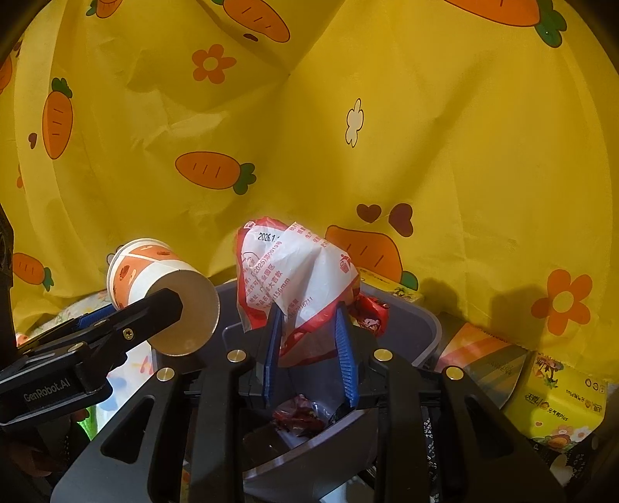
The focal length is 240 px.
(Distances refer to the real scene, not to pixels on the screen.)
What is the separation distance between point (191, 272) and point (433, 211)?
0.913 ft

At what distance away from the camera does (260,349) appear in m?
0.082

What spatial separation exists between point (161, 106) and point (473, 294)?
622 mm

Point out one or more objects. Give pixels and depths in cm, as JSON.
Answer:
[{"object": "paper cup", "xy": [198, 309], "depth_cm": 13.2}, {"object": "grey bin", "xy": [426, 329], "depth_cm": 19.4}, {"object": "carrot-print cloth", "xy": [426, 135], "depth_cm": 22.7}, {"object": "red-and-white plastic bag", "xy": [293, 278], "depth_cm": 11.0}]

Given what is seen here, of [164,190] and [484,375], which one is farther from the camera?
[164,190]

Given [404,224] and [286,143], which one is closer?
[404,224]

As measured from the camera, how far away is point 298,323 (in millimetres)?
113

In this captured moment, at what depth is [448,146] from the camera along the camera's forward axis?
0.215 metres

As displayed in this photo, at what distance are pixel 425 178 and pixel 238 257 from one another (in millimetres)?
248

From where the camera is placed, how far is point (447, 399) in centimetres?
5.2

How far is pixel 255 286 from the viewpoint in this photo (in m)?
0.116

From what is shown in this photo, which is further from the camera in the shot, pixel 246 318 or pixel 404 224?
pixel 404 224

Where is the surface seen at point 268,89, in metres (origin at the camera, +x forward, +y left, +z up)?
(0.390, 0.078, 0.326)

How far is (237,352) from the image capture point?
0.257 feet

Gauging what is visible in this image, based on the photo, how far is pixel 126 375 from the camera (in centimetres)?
22.3

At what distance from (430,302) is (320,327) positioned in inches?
10.89

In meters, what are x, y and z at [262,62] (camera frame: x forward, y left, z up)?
(0.342, 0.086, 0.364)

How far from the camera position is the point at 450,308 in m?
0.291
